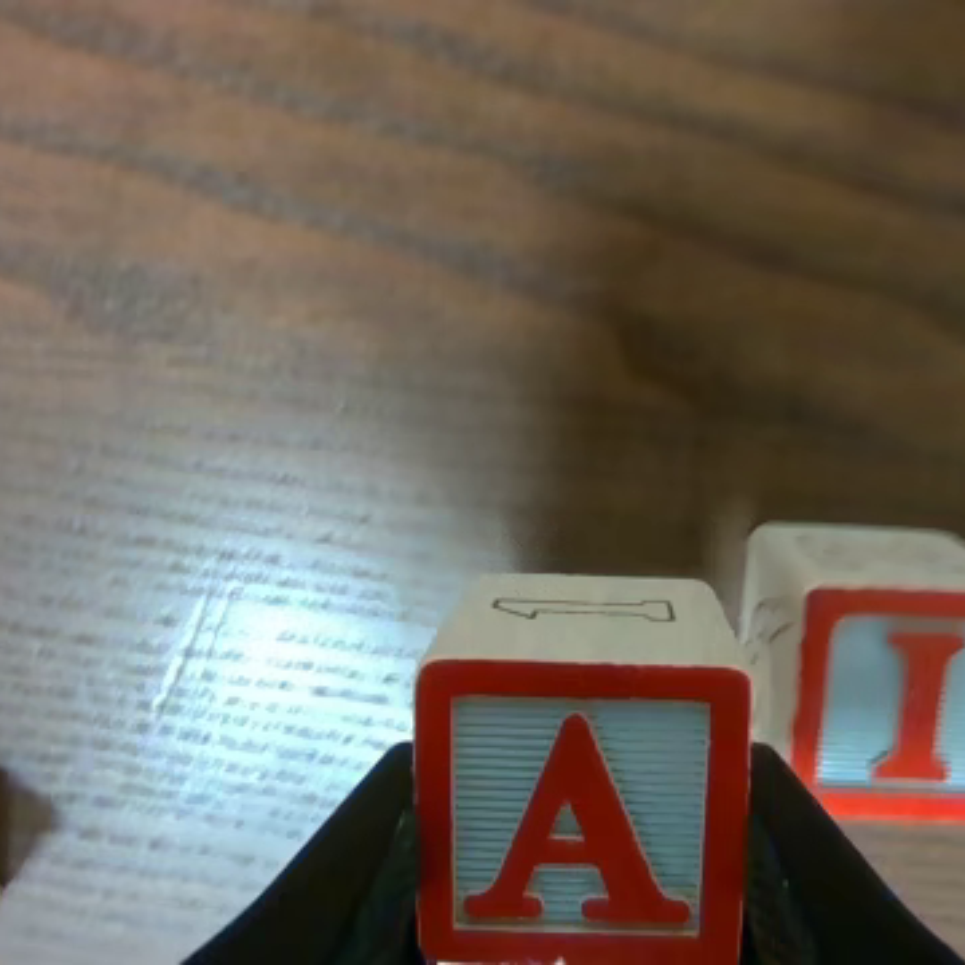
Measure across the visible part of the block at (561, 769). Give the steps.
Real size ≈ 3.0 cm
Edges: (416, 768), (745, 771)
Apparent size = sqrt((745 - 416)^2 + (771 - 768)^2) = 329 px
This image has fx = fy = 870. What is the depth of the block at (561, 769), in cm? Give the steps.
Distance = focal length * real size / apparent size = 870 * 3.0 / 329 = 7.9 cm
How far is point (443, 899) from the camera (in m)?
0.080
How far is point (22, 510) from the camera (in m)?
0.128
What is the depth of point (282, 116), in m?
0.119
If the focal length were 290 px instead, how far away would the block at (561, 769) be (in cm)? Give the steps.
Distance = focal length * real size / apparent size = 290 * 3.0 / 329 = 2.6 cm
